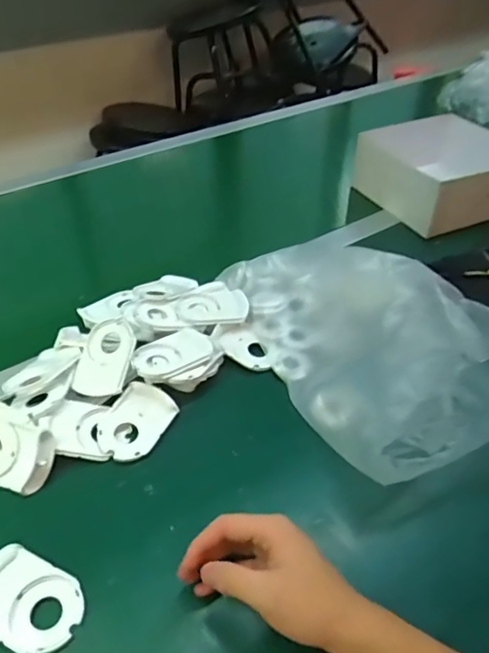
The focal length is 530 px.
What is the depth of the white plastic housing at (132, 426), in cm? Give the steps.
Opposite edges: (161, 389), (108, 454)
True size: about 8.3 cm
Size in the image = sqrt((161 - 108)^2 + (454 - 389)^2) = 84 px
Depth = focal length * true size / size in the image = 530 * 8.3 / 84 = 52.4 cm
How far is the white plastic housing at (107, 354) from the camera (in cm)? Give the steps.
Opposite edges: (119, 319), (94, 397)
True size: about 8.6 cm
Size in the image = sqrt((119 - 94)^2 + (397 - 319)^2) = 82 px
Depth = focal length * true size / size in the image = 530 * 8.6 / 82 = 55.6 cm
